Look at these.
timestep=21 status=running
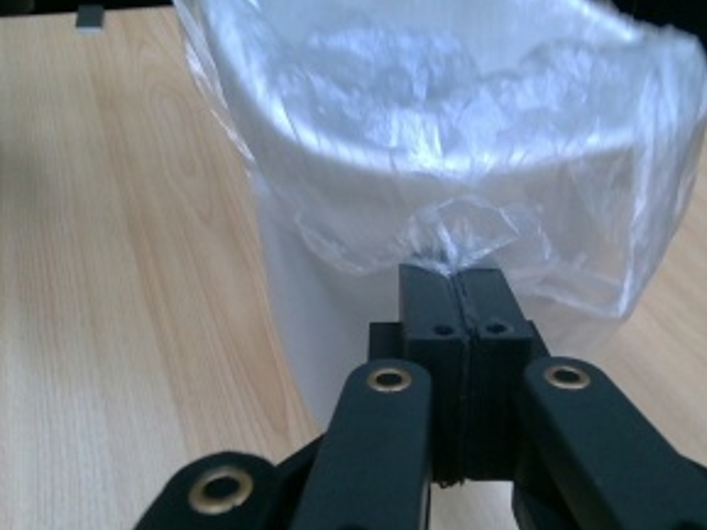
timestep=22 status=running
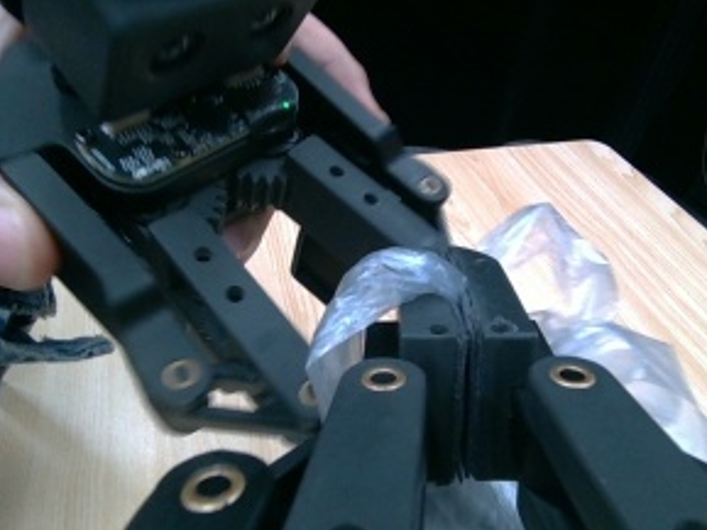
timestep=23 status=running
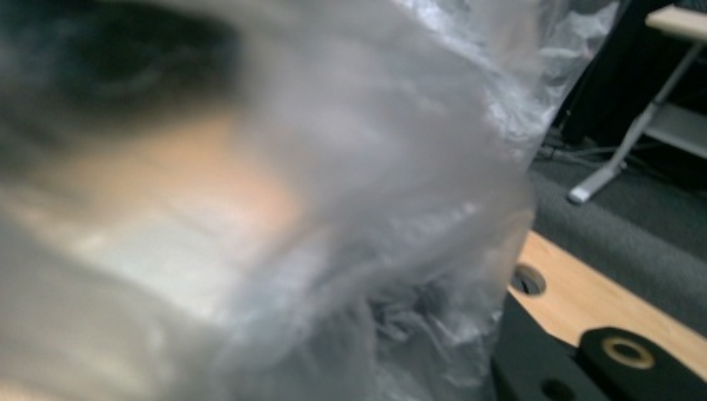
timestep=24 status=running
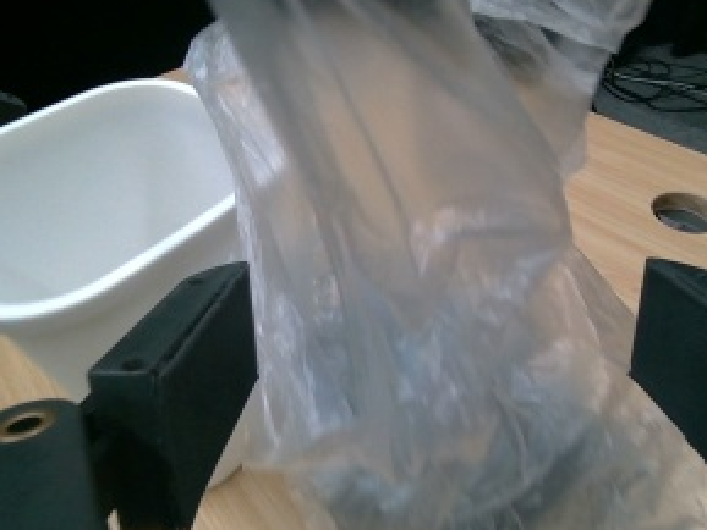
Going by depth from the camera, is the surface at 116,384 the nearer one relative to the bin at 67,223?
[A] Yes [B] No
[A] Yes
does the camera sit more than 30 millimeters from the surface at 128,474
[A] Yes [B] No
[A] Yes
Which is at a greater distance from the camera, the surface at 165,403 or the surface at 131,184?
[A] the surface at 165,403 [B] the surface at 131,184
[B] the surface at 131,184
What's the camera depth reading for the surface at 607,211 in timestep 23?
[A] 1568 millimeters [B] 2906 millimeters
[A] 1568 millimeters
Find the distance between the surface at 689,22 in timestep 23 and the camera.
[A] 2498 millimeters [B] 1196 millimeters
[B] 1196 millimeters
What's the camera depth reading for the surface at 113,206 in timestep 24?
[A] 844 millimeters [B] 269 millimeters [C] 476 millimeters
[B] 269 millimeters
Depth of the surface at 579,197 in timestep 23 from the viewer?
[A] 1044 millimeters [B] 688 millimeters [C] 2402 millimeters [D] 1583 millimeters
[D] 1583 millimeters
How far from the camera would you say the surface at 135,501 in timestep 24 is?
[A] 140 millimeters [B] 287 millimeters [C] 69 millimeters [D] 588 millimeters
[C] 69 millimeters
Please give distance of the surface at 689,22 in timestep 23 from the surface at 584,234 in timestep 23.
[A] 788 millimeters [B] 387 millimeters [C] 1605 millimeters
[A] 788 millimeters
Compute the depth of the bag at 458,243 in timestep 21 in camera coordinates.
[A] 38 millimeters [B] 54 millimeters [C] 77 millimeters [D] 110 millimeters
[D] 110 millimeters
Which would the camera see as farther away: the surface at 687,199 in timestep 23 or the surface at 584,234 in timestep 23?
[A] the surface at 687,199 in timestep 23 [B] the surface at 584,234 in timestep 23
[A] the surface at 687,199 in timestep 23
